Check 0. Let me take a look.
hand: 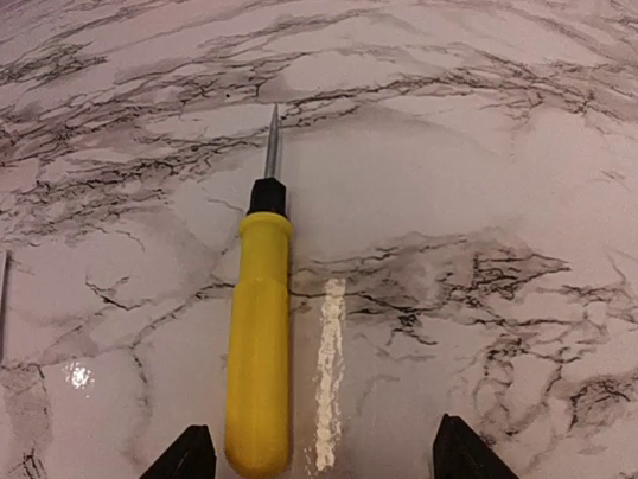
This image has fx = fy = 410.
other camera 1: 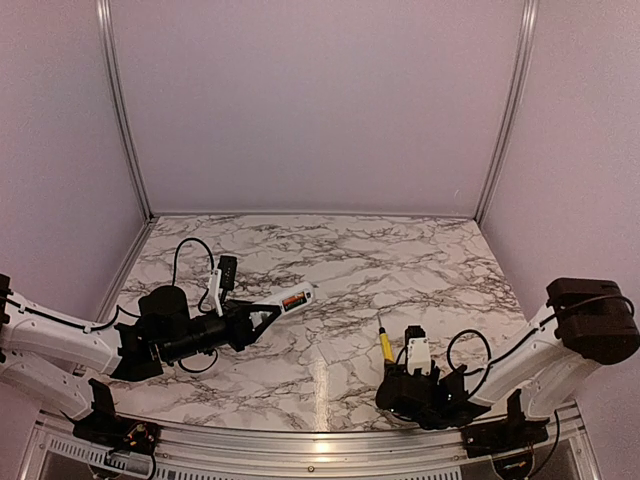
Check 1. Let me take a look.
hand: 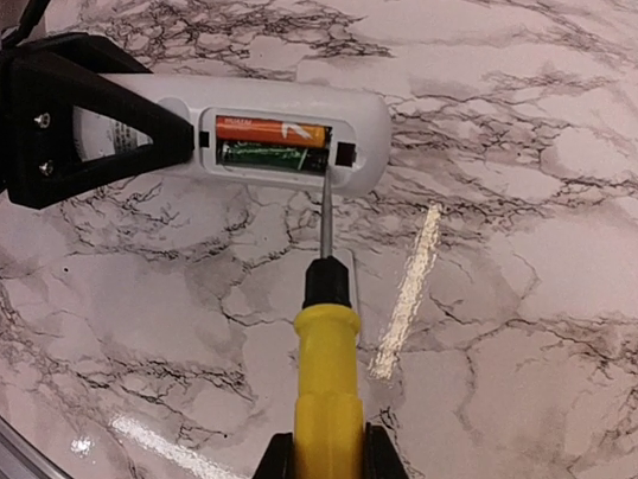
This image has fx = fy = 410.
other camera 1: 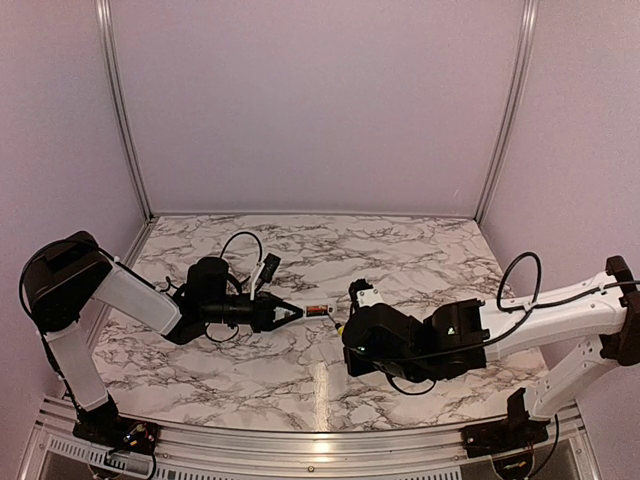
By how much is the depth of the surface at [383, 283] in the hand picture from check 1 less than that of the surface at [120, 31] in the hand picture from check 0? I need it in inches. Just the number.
1.8

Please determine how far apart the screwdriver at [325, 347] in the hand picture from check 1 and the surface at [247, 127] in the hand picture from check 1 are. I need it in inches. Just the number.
3.6

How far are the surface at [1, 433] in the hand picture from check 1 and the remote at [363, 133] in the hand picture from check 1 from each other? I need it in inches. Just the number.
13.3

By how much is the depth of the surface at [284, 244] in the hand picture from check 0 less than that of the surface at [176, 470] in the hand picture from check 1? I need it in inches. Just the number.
3.0

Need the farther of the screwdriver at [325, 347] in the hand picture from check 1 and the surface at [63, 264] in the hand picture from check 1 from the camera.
surface at [63, 264] in the hand picture from check 1

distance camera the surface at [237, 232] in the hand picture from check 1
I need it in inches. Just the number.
10.3

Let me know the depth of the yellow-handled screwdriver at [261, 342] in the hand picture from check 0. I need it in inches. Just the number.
4.2

